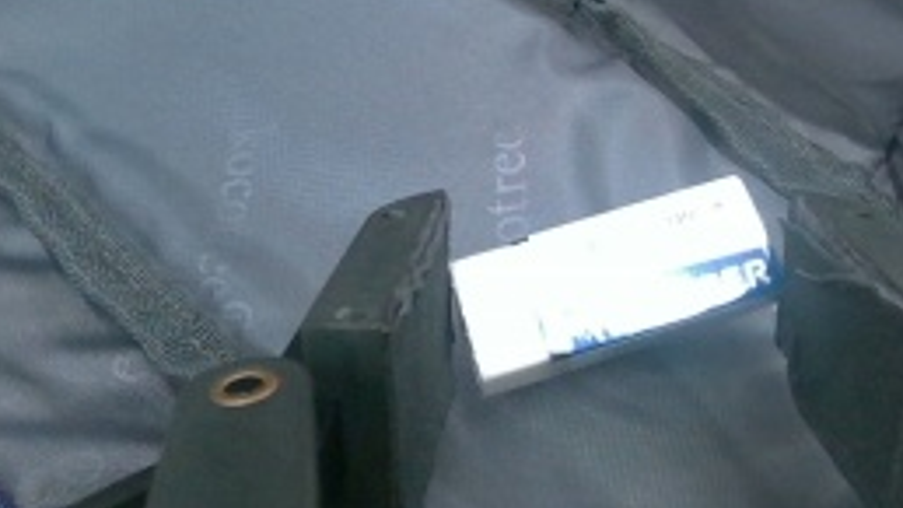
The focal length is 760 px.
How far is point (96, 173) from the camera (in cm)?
13.5
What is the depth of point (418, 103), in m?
0.144
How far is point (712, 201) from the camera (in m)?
0.104
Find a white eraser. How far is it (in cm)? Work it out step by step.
Pixel: (607, 278)
Opposite edges: (467, 330), (766, 230)
Apparent size = √((766 - 467)² + (330 - 230)²) = 315 px
True size ≈ 4.1 cm
Distance from the camera = focal length · true size / apparent size = 760 · 4.1 / 315 = 9.9 cm
